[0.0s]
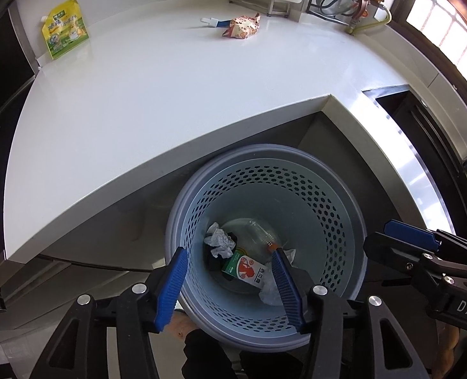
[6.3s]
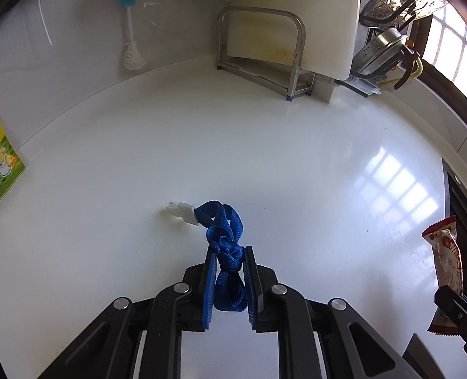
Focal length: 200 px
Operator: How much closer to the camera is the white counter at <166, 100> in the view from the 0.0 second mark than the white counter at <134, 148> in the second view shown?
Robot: 3.8 cm
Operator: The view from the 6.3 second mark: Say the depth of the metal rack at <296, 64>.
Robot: 26.4 cm
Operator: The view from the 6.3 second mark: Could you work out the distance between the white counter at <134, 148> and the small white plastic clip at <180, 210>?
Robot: 13.6 cm
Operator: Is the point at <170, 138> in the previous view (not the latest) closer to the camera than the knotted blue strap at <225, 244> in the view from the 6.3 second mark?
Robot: no
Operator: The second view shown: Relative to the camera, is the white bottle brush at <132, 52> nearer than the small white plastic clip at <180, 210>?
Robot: no
